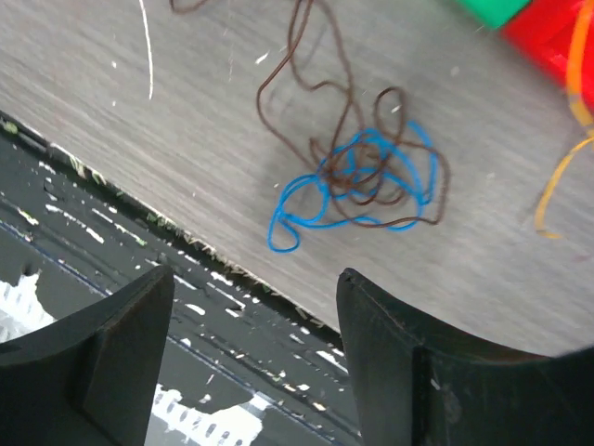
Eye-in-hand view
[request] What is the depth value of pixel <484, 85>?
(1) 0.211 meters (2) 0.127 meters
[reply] 1
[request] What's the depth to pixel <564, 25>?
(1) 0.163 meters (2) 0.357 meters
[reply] 1
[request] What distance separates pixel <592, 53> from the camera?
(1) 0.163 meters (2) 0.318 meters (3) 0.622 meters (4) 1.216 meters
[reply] 1
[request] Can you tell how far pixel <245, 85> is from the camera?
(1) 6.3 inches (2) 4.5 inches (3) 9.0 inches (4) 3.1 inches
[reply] 3
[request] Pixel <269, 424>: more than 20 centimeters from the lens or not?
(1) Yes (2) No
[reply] 1
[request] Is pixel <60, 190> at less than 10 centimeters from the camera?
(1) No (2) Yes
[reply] 1
